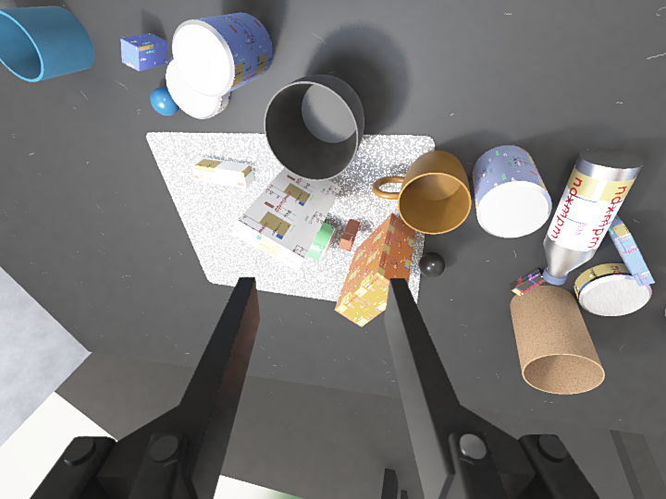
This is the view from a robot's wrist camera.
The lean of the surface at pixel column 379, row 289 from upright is 90 degrees.
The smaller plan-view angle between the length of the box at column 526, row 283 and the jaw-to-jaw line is 61 degrees.
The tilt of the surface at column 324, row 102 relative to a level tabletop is 0 degrees.
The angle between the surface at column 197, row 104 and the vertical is 90 degrees.
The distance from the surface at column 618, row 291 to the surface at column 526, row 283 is 0.114 metres.
